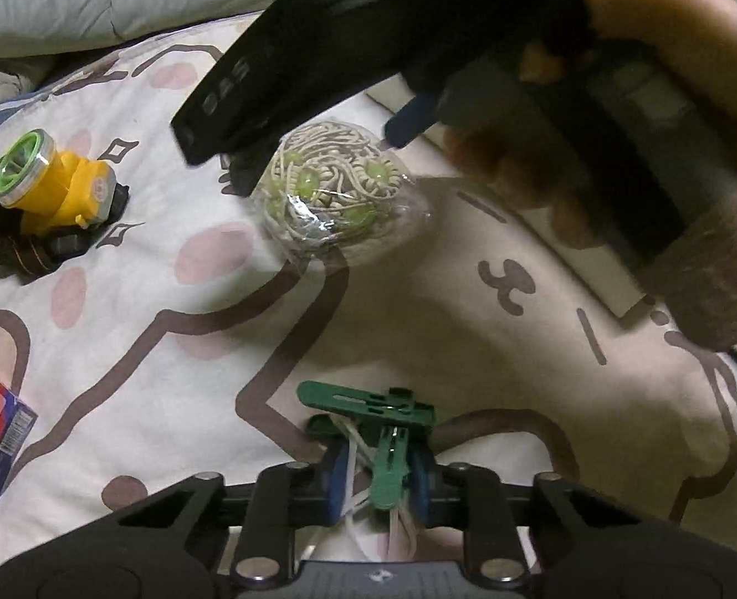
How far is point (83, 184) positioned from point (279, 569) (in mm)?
256

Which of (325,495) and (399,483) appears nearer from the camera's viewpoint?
(325,495)

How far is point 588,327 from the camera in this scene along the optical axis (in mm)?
200

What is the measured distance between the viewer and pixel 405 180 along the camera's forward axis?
0.227 meters

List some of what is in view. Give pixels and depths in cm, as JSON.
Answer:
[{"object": "green plastic clip", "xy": [381, 419], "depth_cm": 13.3}]

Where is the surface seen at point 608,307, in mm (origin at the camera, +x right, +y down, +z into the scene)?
(138, 1, 210)

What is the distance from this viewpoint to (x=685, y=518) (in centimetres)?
13.8

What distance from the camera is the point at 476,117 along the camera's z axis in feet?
0.360

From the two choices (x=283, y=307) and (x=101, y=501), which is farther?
(x=283, y=307)

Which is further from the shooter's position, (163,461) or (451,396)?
(451,396)

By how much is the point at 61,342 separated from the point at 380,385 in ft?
0.565

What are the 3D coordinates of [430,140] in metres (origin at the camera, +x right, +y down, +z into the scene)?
(0.044, -0.116, 0.283)

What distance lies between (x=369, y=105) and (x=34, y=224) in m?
0.262

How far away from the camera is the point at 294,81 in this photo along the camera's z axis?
9.7 cm

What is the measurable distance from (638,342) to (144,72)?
0.452m

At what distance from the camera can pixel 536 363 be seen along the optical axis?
0.184 meters

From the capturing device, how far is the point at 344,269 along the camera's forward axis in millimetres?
209

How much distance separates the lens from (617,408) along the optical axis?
0.172 meters
